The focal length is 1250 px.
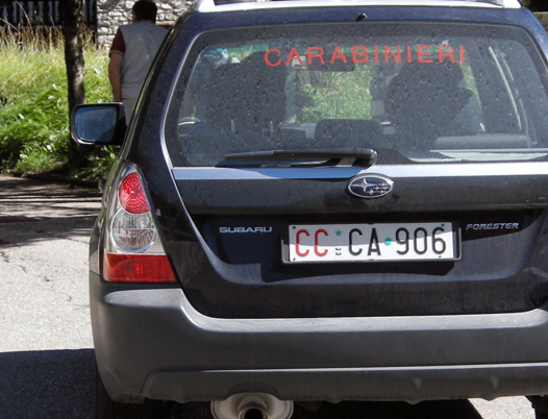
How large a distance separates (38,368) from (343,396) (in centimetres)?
271

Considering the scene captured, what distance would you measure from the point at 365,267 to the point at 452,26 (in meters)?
0.90

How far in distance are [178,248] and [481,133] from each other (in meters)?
1.07

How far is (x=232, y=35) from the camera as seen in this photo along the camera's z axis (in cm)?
423

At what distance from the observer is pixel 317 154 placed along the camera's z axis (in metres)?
4.02

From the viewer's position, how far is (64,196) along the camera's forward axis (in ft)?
46.9

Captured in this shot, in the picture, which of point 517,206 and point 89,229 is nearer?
point 517,206

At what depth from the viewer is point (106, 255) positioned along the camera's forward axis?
13.5 ft

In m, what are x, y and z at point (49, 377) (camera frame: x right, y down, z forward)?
(-1.07, 0.80, 6.08)

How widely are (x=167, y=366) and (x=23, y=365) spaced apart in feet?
8.41

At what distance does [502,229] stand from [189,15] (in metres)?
1.32

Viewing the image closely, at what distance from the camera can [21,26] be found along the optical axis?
24.9 m

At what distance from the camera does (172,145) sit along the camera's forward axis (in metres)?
4.10

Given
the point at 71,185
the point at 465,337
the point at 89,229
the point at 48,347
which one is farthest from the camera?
the point at 71,185

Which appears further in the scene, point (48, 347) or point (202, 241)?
point (48, 347)

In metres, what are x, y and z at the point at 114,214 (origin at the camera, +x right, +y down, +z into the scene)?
(-0.52, 0.01, 4.12)

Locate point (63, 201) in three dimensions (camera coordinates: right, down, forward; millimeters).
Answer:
(-2292, -89, 13776)

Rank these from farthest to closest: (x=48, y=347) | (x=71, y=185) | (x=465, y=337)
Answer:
1. (x=71, y=185)
2. (x=48, y=347)
3. (x=465, y=337)

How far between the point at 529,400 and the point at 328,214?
178cm

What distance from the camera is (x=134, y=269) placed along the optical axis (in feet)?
13.3

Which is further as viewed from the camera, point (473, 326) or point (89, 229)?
point (89, 229)

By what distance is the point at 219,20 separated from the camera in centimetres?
427

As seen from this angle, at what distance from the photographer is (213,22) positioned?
4.27 metres
